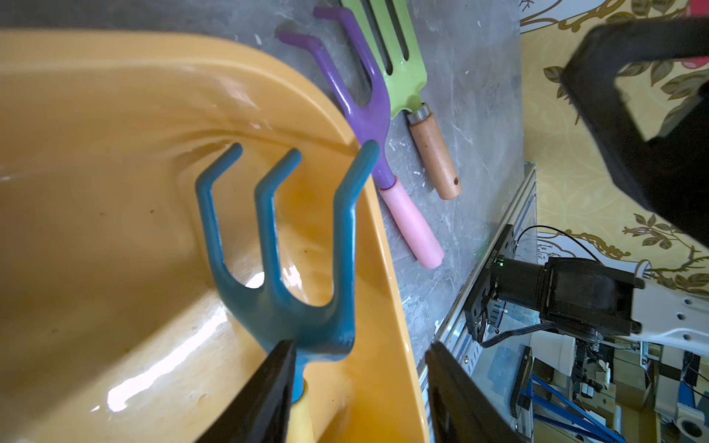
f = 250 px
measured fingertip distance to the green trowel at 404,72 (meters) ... 0.199
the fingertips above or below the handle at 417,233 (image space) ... below
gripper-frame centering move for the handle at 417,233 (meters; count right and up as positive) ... 0.053, -0.022
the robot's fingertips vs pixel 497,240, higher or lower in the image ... lower
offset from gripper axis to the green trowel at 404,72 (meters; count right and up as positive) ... 0.040, 0.094
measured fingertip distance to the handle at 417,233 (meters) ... 0.135
